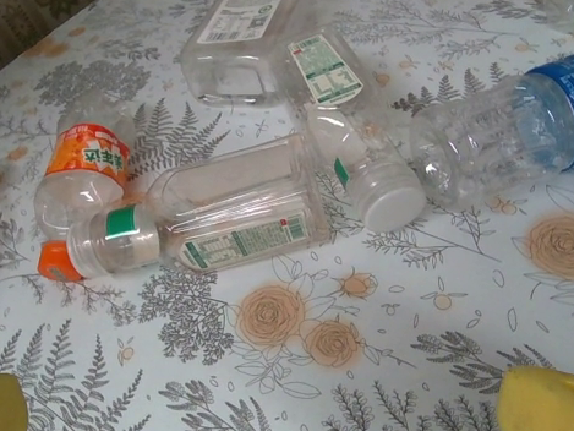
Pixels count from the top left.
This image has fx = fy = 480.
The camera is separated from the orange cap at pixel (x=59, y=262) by 30.8 cm.
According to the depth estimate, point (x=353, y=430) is 23.7 cm from the camera.
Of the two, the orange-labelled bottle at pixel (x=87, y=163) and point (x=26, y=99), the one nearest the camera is the orange-labelled bottle at pixel (x=87, y=163).
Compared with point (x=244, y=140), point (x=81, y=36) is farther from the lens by 18.7 cm.
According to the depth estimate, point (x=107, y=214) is 29.8 cm from the camera.
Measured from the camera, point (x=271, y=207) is 27.4 cm away.
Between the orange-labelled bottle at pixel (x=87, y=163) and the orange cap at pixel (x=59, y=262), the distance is 7.4 cm.
